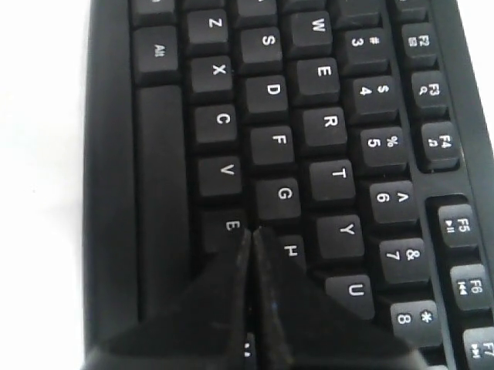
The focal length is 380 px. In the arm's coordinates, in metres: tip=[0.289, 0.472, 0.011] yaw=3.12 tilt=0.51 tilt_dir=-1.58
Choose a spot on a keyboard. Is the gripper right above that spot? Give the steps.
Keyboard: pixel (319, 121)
Where the gripper would land: (250, 274)
Gap right in the image ~ 0.023 m
Gap up in the image ~ 0.054 m
Image right, in the arm's axes = (cos(yaw), sin(yaw)) = (cos(3.12), sin(3.12)) = (-1.000, 0.022)
Image up, in the arm's axes = (-sin(yaw), cos(yaw)) = (-0.022, -1.000)
Move = gap right * image right + gap up * image up = 0.023 * (-1.000, 0.022) + 0.054 * (-0.022, -1.000) = (-0.024, -0.053) m
Goal = tip + move = (0.289, 0.472) + (-0.024, -0.053) = (0.265, 0.419) m
Length of the move = sqrt((-0.024)**2 + (-0.053)**2) = 0.058 m
Lined up (within 0.02 m)? 0.058 >= 0.02, so no
